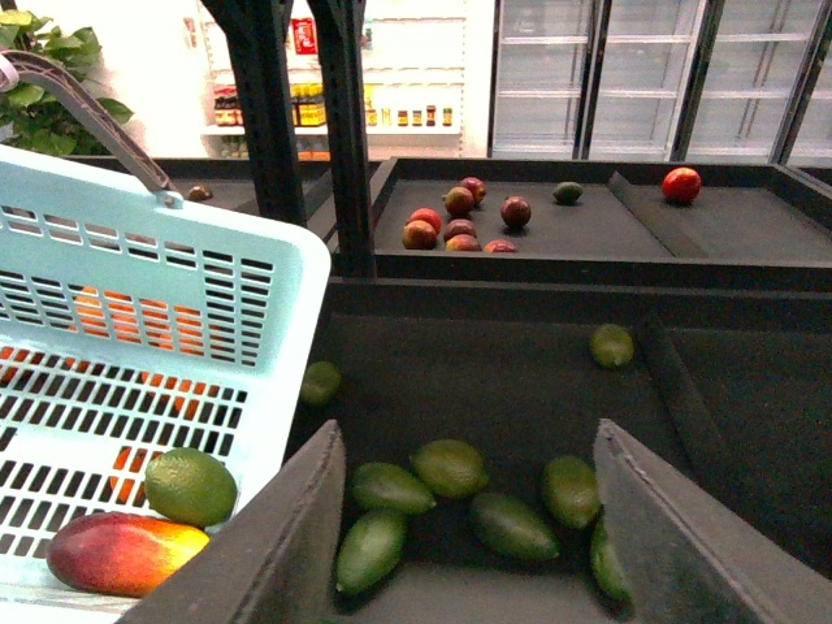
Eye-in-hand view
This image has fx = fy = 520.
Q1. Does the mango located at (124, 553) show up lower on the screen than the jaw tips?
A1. Yes.

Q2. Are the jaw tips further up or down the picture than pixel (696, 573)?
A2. Up.

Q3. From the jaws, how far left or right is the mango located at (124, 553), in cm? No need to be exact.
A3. 22cm to the left.

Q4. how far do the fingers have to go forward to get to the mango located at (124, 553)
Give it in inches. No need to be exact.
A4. Around 6in.

